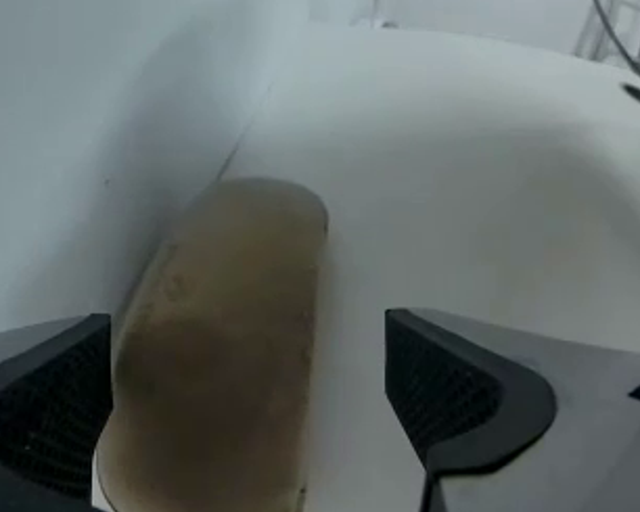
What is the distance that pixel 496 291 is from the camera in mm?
207

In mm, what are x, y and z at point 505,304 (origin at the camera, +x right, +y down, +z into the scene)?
(118, 35, 202)

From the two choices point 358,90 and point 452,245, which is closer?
point 452,245

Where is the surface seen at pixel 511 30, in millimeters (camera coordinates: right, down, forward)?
(1461, -1467, 1776)

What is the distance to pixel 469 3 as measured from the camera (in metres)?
1.674

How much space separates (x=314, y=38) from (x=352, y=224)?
0.325m

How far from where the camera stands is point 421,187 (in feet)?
0.832

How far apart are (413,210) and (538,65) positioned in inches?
15.53

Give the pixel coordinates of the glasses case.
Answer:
(220, 352)

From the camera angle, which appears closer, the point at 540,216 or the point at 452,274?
the point at 452,274

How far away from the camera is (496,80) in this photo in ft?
1.188

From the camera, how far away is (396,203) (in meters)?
0.242

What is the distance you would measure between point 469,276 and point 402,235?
5.2 cm

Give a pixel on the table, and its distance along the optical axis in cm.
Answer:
[515,176], 26.7 cm

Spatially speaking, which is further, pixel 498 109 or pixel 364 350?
pixel 498 109

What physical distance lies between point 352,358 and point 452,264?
92mm

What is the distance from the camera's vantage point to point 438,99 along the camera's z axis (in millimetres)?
330

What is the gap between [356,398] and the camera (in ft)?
0.563

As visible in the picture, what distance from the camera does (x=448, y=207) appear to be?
0.243 m
